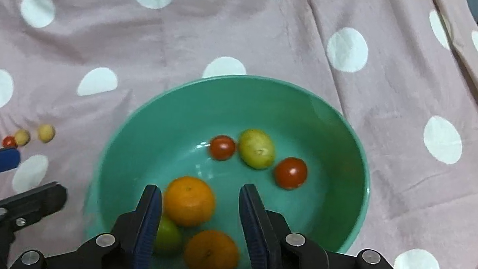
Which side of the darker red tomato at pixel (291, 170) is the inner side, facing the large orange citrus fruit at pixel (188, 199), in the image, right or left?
left

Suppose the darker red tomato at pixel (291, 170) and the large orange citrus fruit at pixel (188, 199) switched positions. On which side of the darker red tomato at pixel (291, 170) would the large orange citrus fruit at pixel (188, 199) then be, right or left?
right

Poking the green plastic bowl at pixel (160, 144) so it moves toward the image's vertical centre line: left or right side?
left

